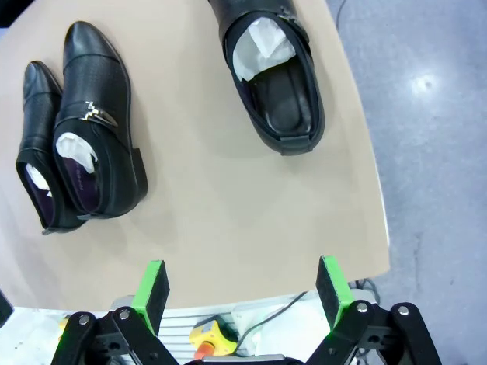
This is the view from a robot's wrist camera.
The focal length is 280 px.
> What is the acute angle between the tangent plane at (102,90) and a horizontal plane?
Around 63 degrees.
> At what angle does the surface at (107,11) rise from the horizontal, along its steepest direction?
Around 0 degrees.
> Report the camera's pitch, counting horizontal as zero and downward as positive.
Around 71 degrees.
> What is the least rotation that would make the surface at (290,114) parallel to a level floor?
Around 20 degrees.
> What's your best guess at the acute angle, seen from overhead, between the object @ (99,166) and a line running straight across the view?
Around 80 degrees.
